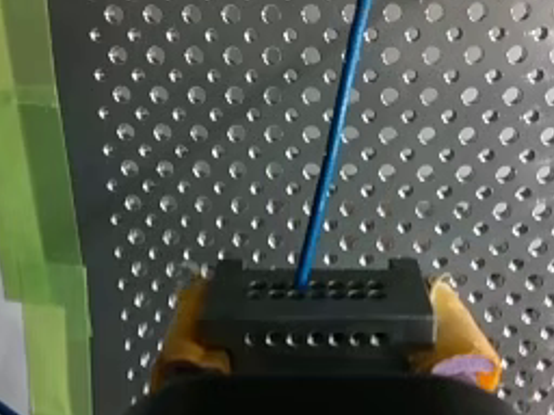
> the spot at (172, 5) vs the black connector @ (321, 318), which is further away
the spot at (172, 5)
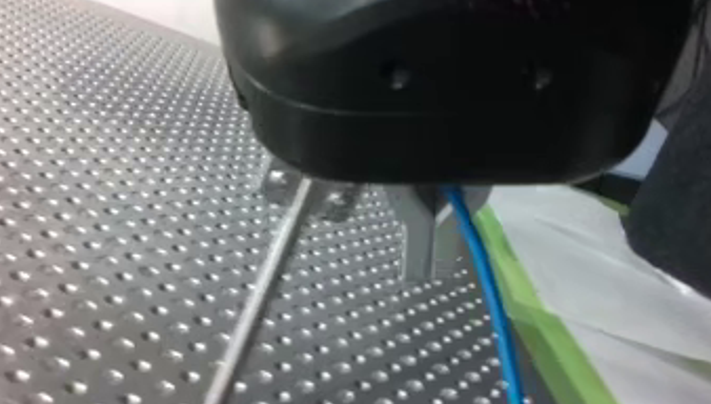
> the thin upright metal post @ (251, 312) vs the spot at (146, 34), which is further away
the spot at (146, 34)
